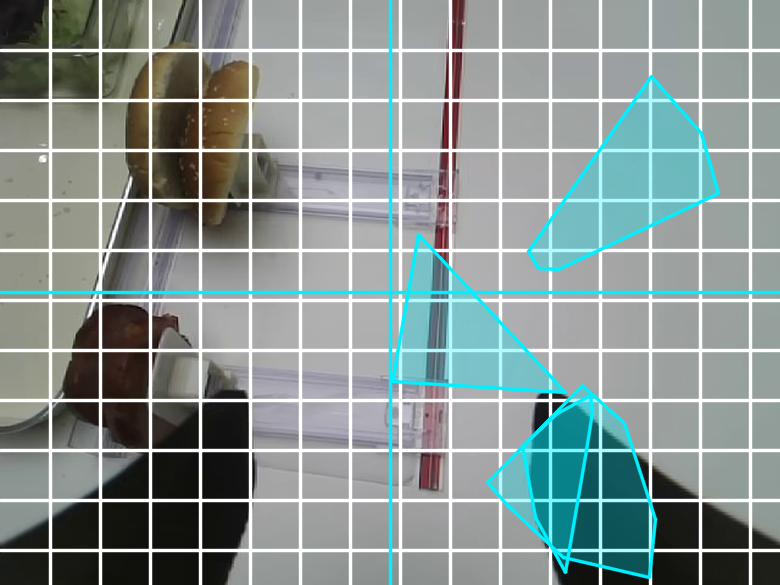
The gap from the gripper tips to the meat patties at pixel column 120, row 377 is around 18 cm.
